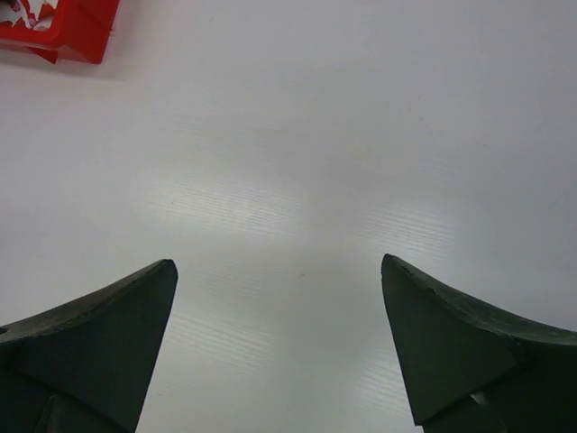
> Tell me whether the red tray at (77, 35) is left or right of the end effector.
I'd say left.
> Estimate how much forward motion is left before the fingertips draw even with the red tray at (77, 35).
It's 319 millimeters.
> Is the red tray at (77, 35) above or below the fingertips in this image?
The red tray at (77, 35) appears above the fingertips in the image.
